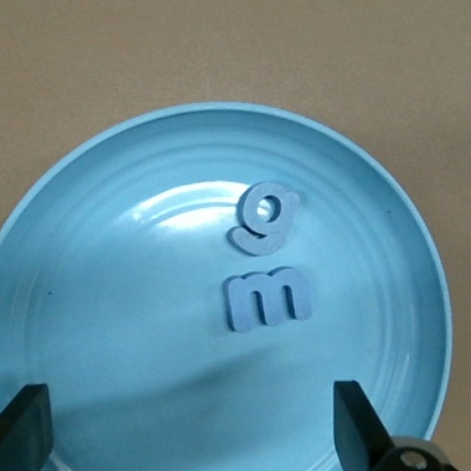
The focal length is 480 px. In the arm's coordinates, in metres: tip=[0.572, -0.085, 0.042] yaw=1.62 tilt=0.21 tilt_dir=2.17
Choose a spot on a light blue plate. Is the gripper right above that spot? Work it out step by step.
Light blue plate: at (181, 410)
Going straight down, the gripper lands at: (180, 352)
Error right in the picture ≈ 0.000 m
Error up in the picture ≈ -0.025 m
Picture right, in the arm's axes = (cos(yaw), sin(yaw)) = (cos(1.62), sin(1.62)) = (-0.049, 0.999)
Picture up, in the arm's axes = (-sin(yaw), cos(yaw)) = (-0.999, -0.049)
Move = error right × picture right + error up × picture up = 0.000 × (-0.049, 0.999) + (-0.025) × (-0.999, -0.049) = (0.025, 0.001) m
Target = tip + move = (0.572, -0.085) + (0.025, 0.001) = (0.597, -0.084) m
Distance to move = √(0.025² + 0.001²) = 0.025 m
Lined up (within 0.02 m)? 0.025 ≥ 0.02, so no
